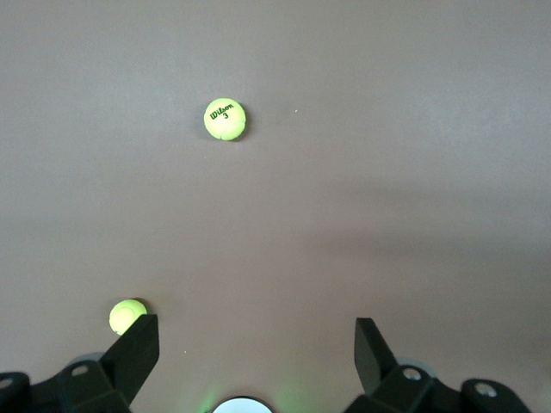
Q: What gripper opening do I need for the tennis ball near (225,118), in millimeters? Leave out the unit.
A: 68
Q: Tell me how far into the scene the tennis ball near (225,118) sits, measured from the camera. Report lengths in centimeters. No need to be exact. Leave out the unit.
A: 54
